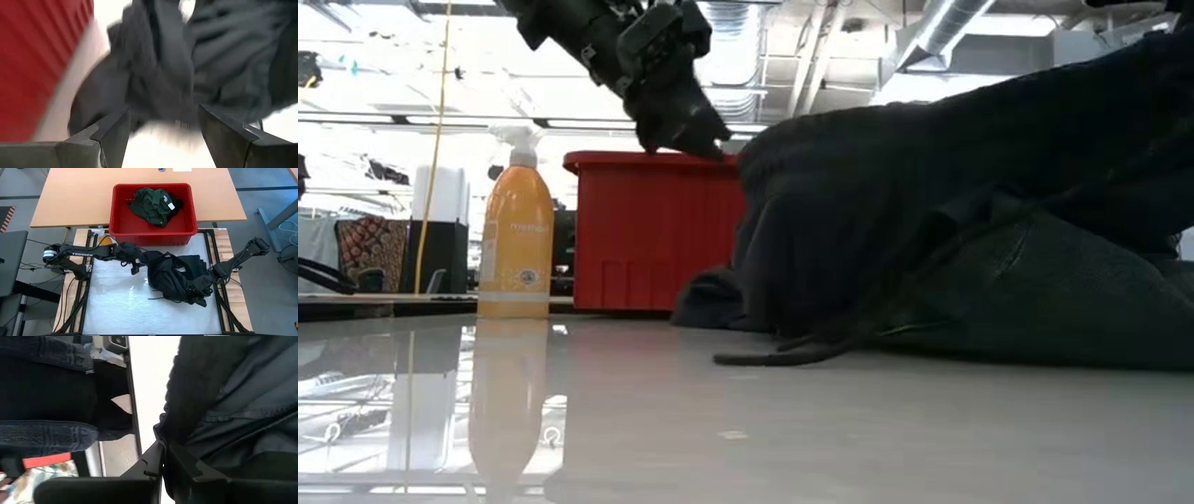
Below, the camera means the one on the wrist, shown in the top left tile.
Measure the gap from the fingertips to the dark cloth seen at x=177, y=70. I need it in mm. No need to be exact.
85 mm.
